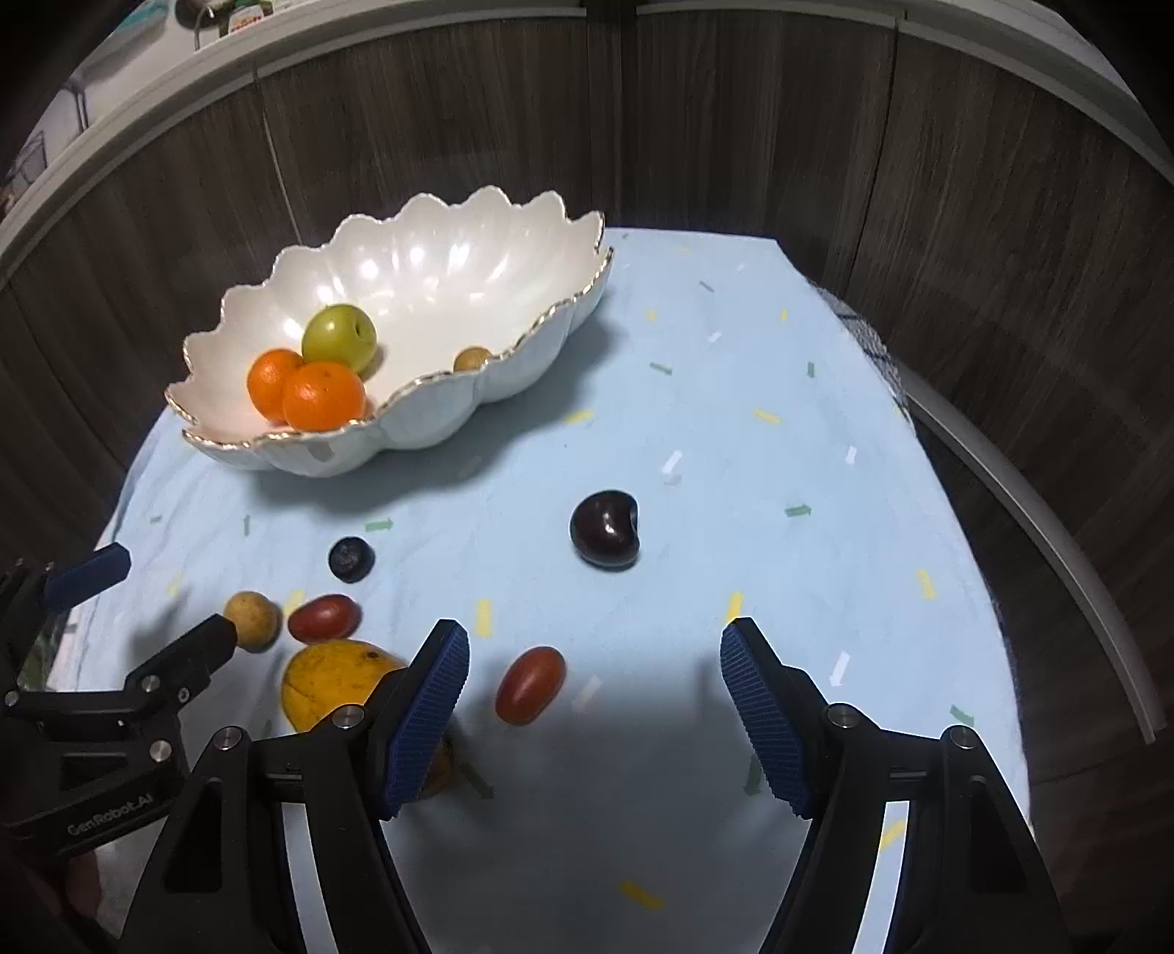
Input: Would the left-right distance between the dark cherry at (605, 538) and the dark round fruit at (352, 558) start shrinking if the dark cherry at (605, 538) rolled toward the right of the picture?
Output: no
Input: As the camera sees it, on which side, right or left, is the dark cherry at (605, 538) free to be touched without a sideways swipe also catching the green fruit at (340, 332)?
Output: right
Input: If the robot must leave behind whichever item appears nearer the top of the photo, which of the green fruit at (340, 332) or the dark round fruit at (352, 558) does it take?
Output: the dark round fruit
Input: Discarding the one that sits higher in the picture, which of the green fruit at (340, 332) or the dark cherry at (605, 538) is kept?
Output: the dark cherry
